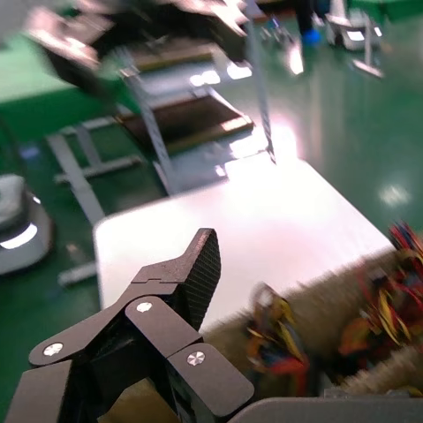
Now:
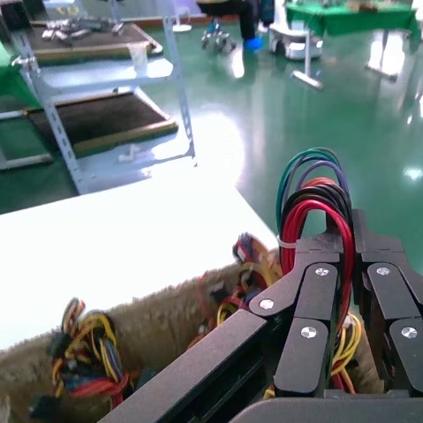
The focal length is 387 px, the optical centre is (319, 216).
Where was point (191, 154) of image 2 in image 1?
[269, 149]
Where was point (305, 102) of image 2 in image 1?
[366, 92]
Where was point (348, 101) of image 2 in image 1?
[410, 87]
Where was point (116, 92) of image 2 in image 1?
[194, 95]
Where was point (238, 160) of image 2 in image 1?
[306, 153]
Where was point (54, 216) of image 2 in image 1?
[168, 213]
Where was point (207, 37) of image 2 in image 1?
[266, 35]
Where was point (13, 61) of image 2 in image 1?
[119, 73]
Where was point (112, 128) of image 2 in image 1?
[195, 129]
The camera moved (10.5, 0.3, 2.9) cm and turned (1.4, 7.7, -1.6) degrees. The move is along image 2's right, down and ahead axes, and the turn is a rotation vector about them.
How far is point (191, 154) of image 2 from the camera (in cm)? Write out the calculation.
In image 1: (269, 149)
Lens distortion: small
Corrected for the turn = (269, 149) rotated by (-1.4, -7.7, 1.6) degrees = (217, 155)
Parallax in x = 217 − 191 = 26 px
Pixels from centre = 217 − 319 = -102 px
Depth = (focal length × move right − pixels from centre × move ahead) / parallax = (387 × 10.5 − (-102) × 2.9) / 26 = (4063.5 − (-295.8)) / 26 = 4359.3 / 26 = 167.7 cm
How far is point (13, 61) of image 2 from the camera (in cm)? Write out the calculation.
In image 1: (119, 73)
Lens distortion: too large to triangulate
Depth ≈ 110.4 cm
